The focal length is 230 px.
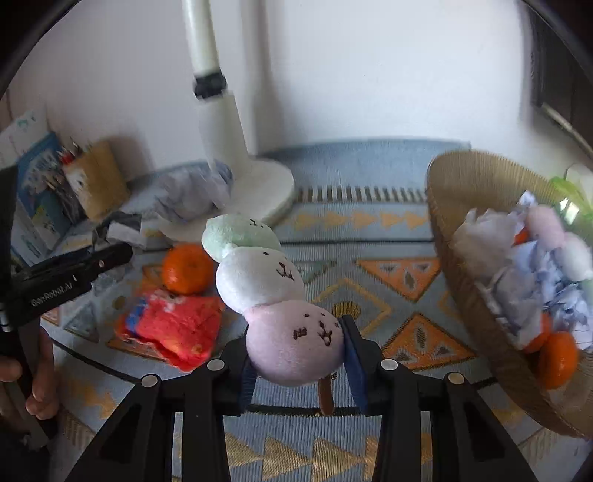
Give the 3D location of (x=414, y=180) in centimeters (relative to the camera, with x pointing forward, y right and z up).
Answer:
(24.2, 14.2, 10.0)

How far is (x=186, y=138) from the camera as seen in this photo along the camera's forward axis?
0.877 ft

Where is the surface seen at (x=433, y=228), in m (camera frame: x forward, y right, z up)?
(0.105, 0.071, 0.018)

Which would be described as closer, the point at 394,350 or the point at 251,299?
the point at 251,299

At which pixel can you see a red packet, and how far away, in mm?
(174, 326), 121 mm

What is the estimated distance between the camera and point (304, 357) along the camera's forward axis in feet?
0.270

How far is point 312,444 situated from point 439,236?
0.124 meters

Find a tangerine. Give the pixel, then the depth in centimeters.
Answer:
(184, 268), 13.9 centimeters

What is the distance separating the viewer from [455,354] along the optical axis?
11.3 centimetres

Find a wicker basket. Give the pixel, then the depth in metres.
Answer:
(474, 193), 0.169 metres

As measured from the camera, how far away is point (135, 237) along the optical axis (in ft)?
0.547

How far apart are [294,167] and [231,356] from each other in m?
0.249

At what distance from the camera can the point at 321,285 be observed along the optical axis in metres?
0.159

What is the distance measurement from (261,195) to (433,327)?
18.5 cm

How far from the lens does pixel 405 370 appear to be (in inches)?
2.70

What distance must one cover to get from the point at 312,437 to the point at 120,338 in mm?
162

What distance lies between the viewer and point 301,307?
0.315 feet

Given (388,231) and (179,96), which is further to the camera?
(179,96)

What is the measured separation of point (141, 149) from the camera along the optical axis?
10.67 inches

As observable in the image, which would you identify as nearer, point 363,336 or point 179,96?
point 363,336
